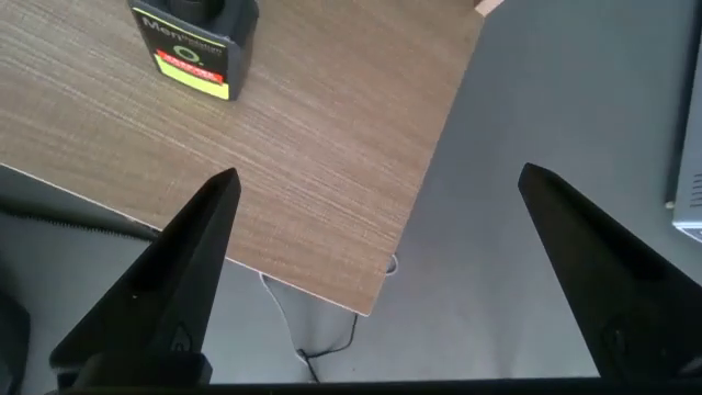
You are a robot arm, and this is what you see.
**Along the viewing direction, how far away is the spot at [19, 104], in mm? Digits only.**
233

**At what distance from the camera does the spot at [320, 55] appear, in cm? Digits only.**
30.2

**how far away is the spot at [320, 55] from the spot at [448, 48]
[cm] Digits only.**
12.9

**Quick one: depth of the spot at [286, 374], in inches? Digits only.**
39.1

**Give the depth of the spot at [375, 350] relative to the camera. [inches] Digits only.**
43.9

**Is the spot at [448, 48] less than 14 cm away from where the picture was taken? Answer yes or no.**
no

